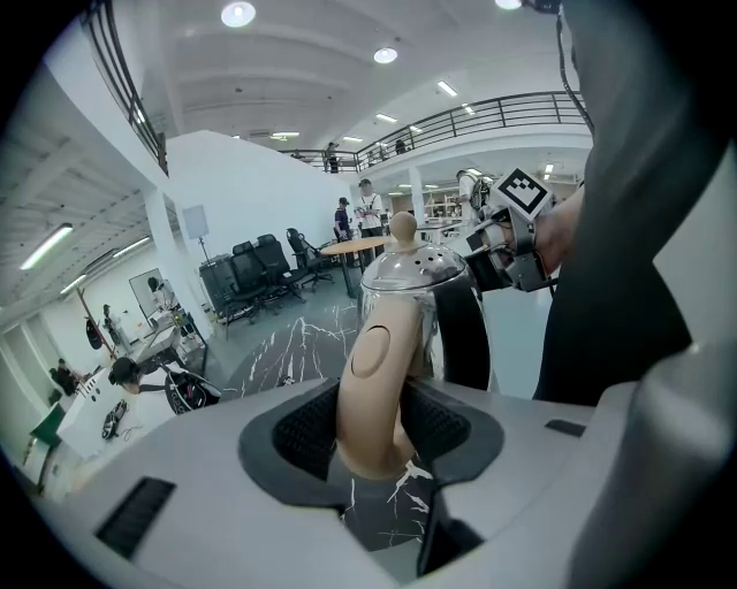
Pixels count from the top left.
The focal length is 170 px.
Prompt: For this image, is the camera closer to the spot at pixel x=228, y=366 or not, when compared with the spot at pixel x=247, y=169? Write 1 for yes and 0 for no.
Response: 1

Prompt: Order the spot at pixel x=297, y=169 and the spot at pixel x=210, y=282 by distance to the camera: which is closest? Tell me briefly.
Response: The spot at pixel x=210, y=282.

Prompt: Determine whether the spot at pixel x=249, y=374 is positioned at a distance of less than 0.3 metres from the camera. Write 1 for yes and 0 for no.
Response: 0

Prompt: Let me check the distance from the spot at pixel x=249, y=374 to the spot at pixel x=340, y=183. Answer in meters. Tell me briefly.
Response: Just about 5.20 metres.

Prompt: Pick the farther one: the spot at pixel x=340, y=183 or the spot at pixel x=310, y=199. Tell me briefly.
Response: The spot at pixel x=340, y=183 is the more distant one.

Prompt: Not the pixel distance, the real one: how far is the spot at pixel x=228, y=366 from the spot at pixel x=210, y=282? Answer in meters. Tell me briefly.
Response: It's about 1.48 metres.

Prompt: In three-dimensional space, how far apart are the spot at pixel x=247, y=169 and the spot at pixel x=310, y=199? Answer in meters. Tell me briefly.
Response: My estimate is 1.57 metres.

